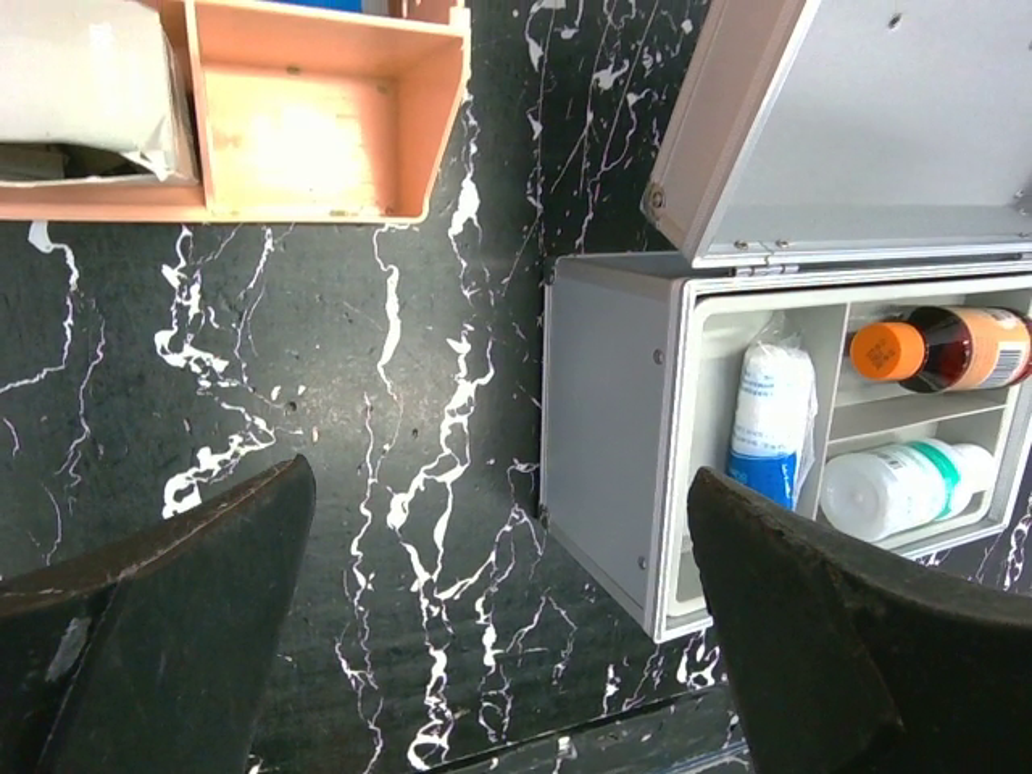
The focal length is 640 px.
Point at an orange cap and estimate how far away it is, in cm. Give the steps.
Pixel: (887, 350)
Edges: (887, 323), (887, 379)
Size in pixels = 379 - 323 = 56 px
True size ≈ 2.7 cm
Distance = focal length × true size / size in pixels = 640 × 2.7 / 56 = 30.9 cm
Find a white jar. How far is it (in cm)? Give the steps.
Pixel: (879, 492)
Edges: (898, 444), (916, 526)
Size in pixels = √((916 - 898)² + (526 - 444)²) = 84 px
True size ≈ 4.3 cm
Distance = focal length × true size / size in pixels = 640 × 4.3 / 84 = 32.8 cm
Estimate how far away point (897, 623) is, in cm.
6.8
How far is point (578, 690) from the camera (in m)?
0.435
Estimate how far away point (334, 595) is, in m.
0.341
